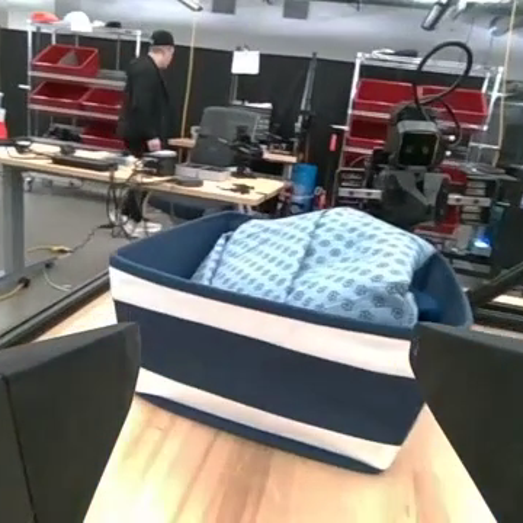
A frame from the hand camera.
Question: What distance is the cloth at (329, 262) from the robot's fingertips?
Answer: ~31.4 centimetres.

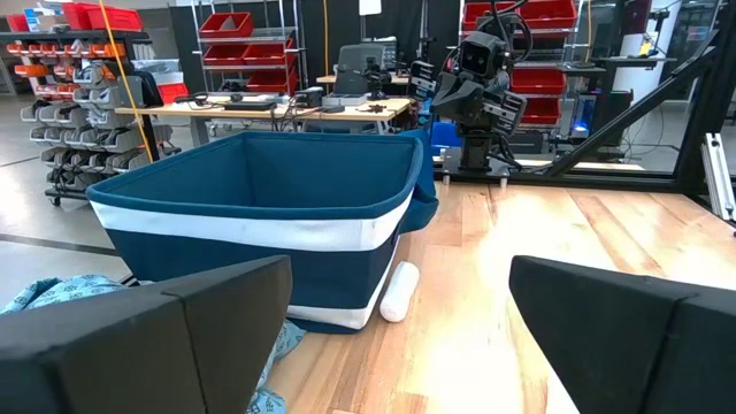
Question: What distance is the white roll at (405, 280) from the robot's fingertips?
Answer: ~28.7 centimetres.

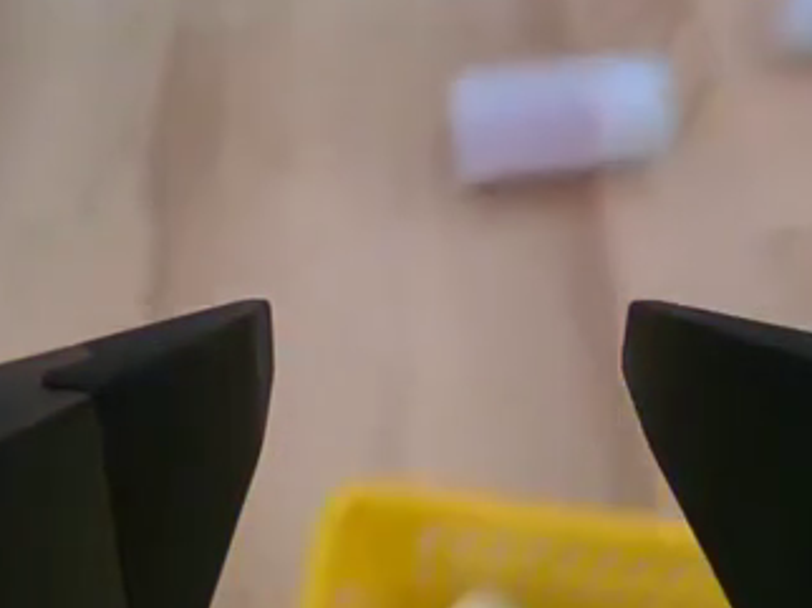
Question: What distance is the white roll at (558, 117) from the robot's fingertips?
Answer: ~13.4 centimetres.

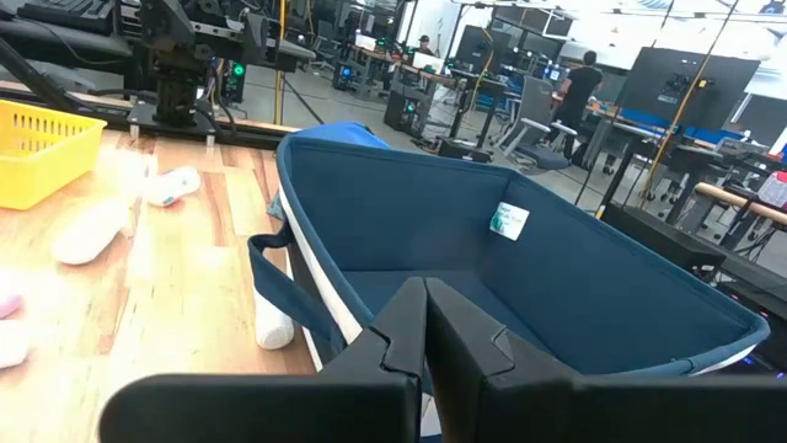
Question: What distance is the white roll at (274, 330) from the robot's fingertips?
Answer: ~21.5 centimetres.

